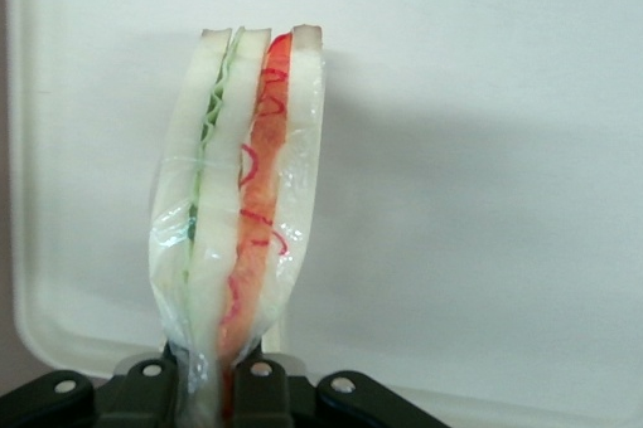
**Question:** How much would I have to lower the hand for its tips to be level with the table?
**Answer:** about 99mm

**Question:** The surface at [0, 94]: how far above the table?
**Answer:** about 0mm

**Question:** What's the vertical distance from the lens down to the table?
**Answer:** about 236mm

